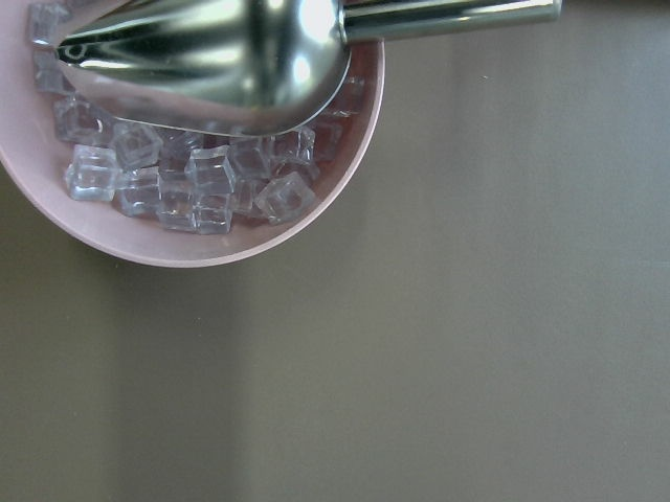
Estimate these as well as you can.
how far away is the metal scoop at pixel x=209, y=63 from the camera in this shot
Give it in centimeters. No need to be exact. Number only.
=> 23
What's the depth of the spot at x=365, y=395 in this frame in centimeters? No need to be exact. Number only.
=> 35
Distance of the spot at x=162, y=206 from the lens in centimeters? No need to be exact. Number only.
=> 29
